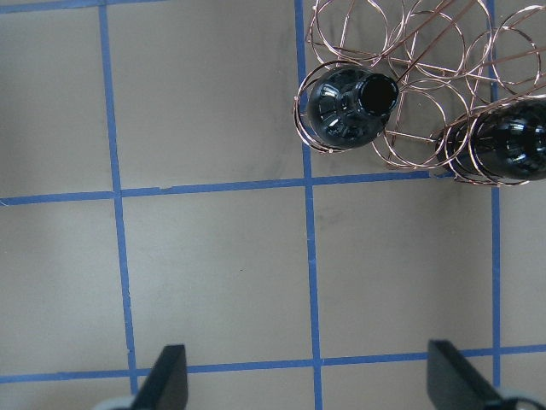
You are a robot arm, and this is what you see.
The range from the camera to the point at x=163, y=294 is 21 in.
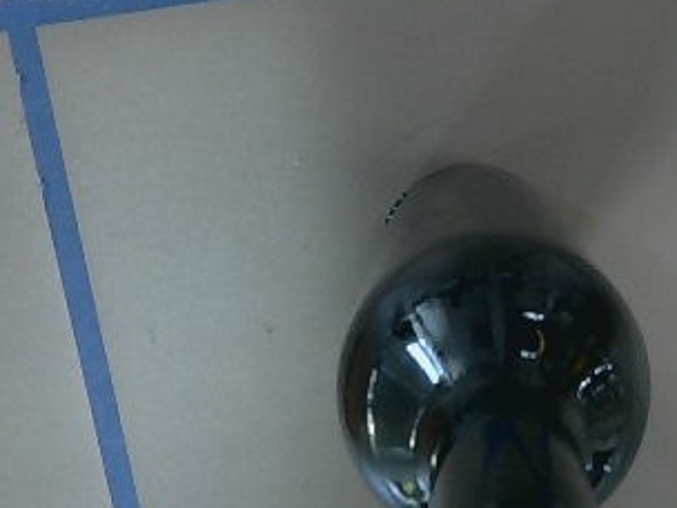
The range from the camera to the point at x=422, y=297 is 9 in.
